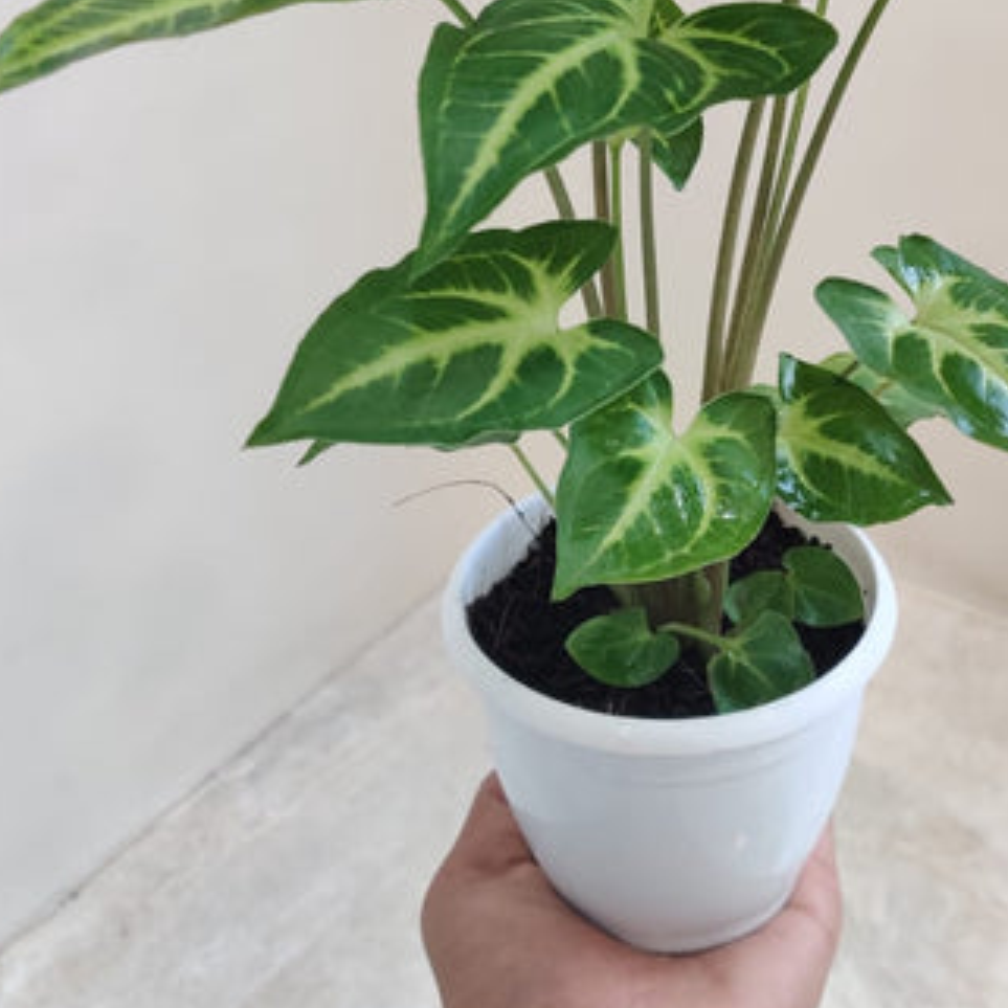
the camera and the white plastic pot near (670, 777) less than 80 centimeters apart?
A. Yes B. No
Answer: A
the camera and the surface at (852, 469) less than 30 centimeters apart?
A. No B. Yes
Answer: A
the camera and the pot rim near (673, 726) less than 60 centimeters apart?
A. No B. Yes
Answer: B
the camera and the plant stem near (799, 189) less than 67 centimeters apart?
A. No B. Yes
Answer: B
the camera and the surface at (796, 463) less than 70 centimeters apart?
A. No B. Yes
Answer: B
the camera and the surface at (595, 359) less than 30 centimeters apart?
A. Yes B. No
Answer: B
